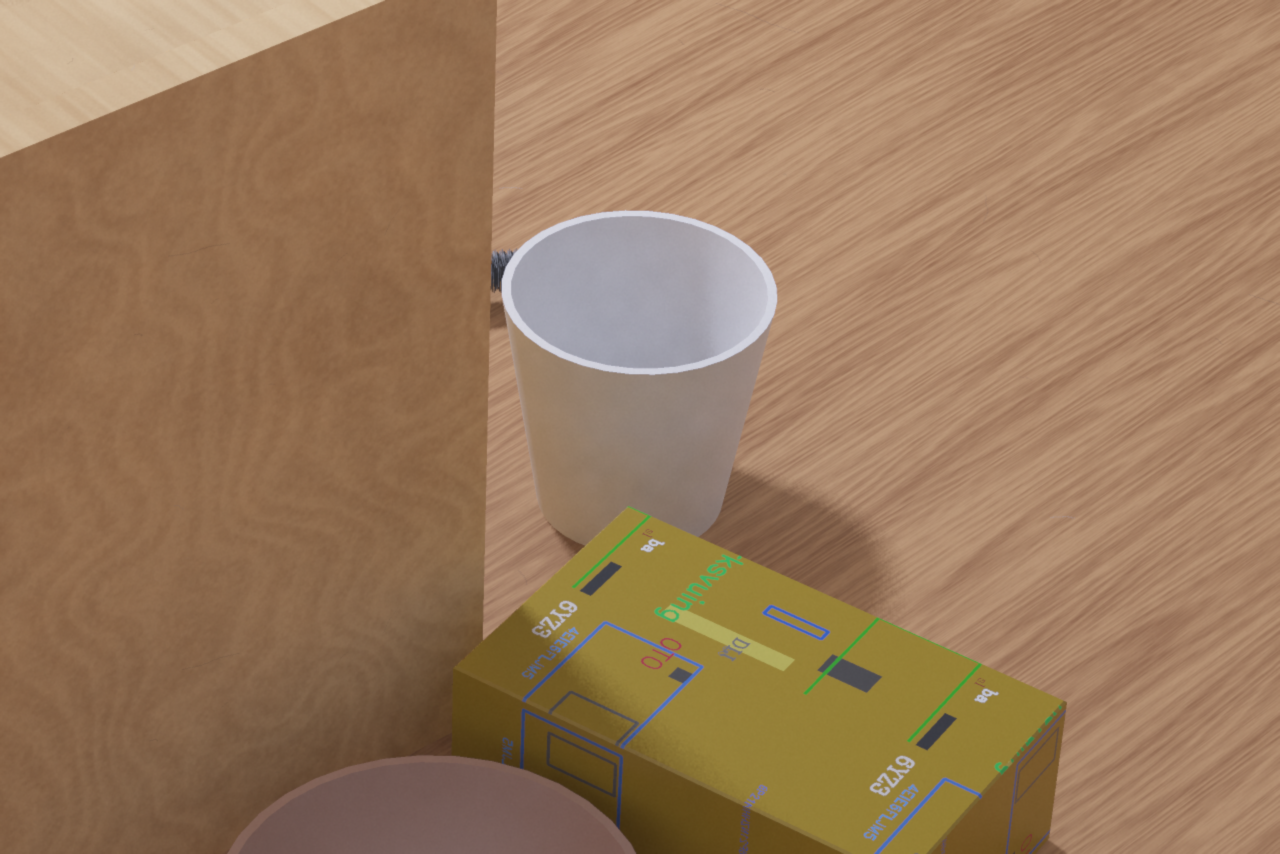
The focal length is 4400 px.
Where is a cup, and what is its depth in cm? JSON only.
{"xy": [635, 320], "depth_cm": 149.8}
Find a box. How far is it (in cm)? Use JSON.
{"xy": [753, 711], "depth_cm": 132.7}
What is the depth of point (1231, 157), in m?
1.674
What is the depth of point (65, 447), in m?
1.215
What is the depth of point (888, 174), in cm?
165.6
